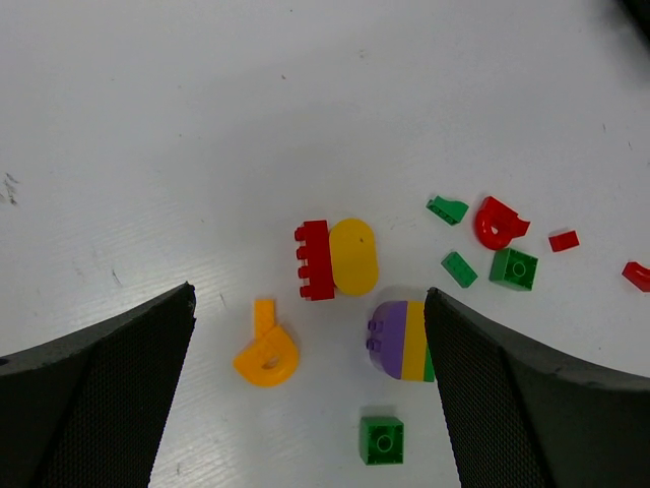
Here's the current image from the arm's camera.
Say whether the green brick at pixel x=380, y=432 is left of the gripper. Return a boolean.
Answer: False
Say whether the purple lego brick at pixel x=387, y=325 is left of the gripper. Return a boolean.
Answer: False
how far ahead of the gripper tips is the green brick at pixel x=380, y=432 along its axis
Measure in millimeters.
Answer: 7
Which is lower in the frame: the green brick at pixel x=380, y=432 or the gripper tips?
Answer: The green brick at pixel x=380, y=432
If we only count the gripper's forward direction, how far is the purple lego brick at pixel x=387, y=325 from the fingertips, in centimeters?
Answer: 7.5
